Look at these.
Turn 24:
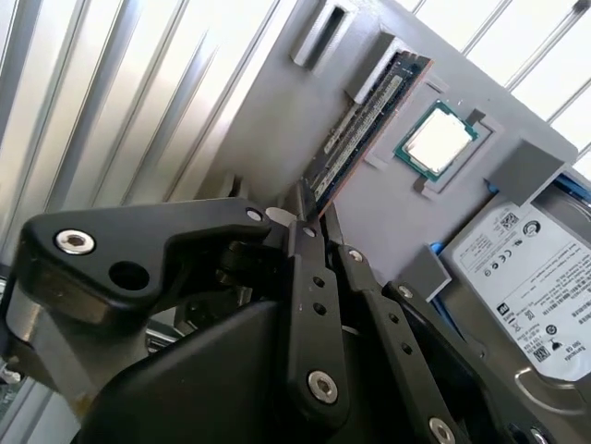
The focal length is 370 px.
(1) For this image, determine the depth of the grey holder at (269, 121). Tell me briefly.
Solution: The depth of the grey holder at (269, 121) is 0.211 meters.
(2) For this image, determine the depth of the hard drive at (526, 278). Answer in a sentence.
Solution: The camera sees the hard drive at (526, 278) at a depth of 0.201 meters.
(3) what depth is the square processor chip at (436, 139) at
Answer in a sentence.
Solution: Seen from the camera, the square processor chip at (436, 139) lies at a depth of 0.212 meters.
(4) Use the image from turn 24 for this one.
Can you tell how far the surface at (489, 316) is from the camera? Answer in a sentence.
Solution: The image puts the surface at (489, 316) at a depth of 0.213 meters.
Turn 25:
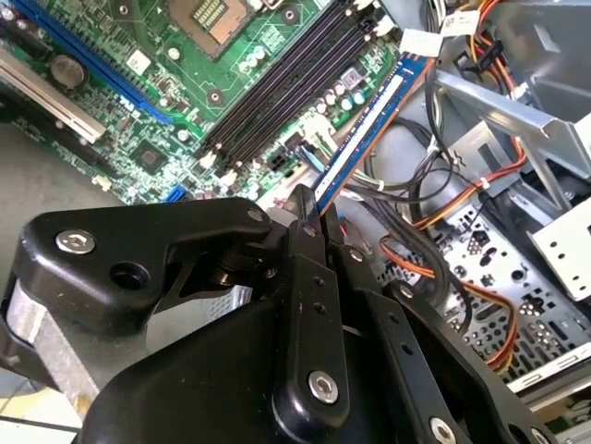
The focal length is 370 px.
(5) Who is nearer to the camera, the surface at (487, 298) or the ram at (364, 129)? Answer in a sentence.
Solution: Of the surface at (487, 298) and the ram at (364, 129), the shallower in depth is the ram at (364, 129).
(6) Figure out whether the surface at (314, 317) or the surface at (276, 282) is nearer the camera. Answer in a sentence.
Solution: Comparing the surface at (276, 282) and the surface at (314, 317), the smaller distance from the camera belongs to the surface at (314, 317).
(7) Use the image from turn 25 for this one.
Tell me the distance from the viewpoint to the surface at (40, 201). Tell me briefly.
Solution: The depth of the surface at (40, 201) is 0.246 meters.
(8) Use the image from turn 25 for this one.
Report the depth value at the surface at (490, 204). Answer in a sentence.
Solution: From the look of it, the surface at (490, 204) is 0.307 meters from the camera.
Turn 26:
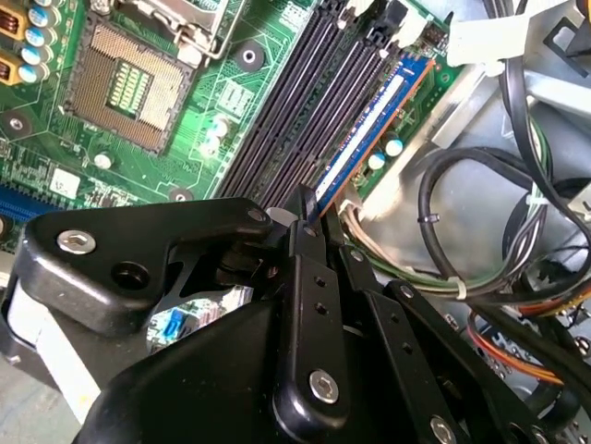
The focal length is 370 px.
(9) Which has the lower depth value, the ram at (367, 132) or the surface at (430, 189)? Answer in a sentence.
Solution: The nearer to the camera, of the ram at (367, 132) and the surface at (430, 189), is the ram at (367, 132).
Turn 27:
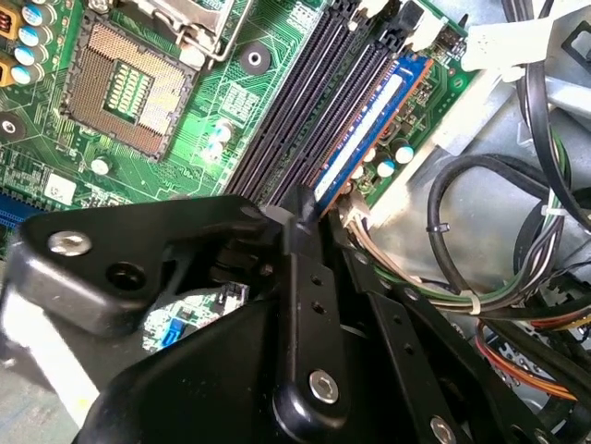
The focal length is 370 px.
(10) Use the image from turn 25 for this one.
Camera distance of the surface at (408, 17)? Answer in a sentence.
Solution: The camera is separated from the surface at (408, 17) by 0.248 meters.
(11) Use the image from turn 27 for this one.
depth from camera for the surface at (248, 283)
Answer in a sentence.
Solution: The estimated depth of the surface at (248, 283) from the camera is 0.109 meters.
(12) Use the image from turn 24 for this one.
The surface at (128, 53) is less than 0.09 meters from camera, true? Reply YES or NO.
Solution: NO
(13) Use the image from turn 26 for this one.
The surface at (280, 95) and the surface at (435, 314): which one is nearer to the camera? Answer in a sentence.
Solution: Of the surface at (280, 95) and the surface at (435, 314), the shallower in depth is the surface at (435, 314).
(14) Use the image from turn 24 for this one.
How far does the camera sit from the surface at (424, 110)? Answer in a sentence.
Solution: The image puts the surface at (424, 110) at a depth of 0.204 meters.
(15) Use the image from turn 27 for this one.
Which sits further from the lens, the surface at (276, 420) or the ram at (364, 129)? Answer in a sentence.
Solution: Out of the ram at (364, 129) and the surface at (276, 420), the one further from the camera is the ram at (364, 129).
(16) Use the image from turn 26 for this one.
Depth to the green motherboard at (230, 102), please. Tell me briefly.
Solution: The depth of the green motherboard at (230, 102) is 0.158 meters.
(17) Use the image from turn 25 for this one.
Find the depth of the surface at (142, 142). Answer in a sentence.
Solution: From where the picture was taken, the surface at (142, 142) is about 0.277 meters away.
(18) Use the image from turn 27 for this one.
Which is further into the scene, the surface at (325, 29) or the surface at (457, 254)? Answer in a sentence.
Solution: Out of the surface at (325, 29) and the surface at (457, 254), the one further from the camera is the surface at (457, 254).
